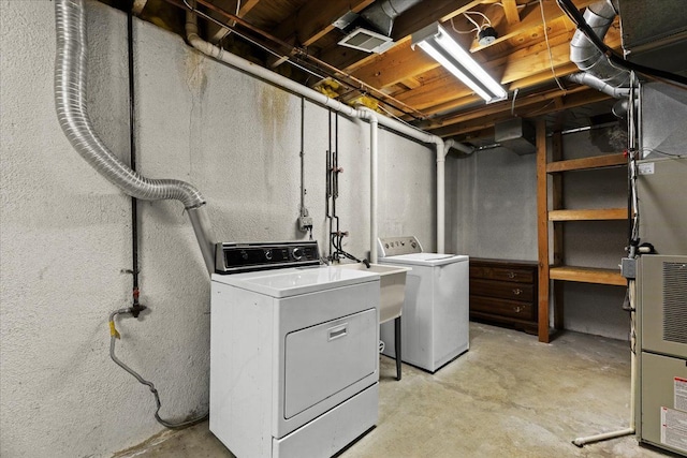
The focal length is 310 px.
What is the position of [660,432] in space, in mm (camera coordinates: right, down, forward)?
(1711, 1100, 1698)

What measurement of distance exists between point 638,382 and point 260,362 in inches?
82.8

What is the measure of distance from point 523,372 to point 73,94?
3.49 m

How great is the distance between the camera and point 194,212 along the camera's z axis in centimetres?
179

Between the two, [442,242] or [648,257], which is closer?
[648,257]

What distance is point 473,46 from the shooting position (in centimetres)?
224

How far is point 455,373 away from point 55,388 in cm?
259

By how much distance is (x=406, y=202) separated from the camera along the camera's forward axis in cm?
372

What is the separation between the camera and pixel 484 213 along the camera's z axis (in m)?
4.48

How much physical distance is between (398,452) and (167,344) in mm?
1436

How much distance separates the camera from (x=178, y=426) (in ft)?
6.13

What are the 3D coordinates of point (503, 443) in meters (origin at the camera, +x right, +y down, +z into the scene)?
(0.90, 1.20, 1.76)

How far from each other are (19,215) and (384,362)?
105 inches

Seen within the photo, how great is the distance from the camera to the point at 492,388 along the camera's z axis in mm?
2365

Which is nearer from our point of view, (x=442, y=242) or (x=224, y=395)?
(x=224, y=395)

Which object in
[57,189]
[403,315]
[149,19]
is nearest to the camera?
[57,189]

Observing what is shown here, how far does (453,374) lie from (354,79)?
2559mm

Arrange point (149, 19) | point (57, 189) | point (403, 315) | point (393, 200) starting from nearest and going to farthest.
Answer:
point (57, 189), point (149, 19), point (403, 315), point (393, 200)

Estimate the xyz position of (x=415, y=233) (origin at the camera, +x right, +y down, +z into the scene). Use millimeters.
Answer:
(889, 53, 3865)

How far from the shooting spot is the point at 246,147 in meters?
2.23

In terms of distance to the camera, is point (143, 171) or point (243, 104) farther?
point (243, 104)

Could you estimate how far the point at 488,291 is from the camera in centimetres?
385

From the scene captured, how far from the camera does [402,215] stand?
3.66 m
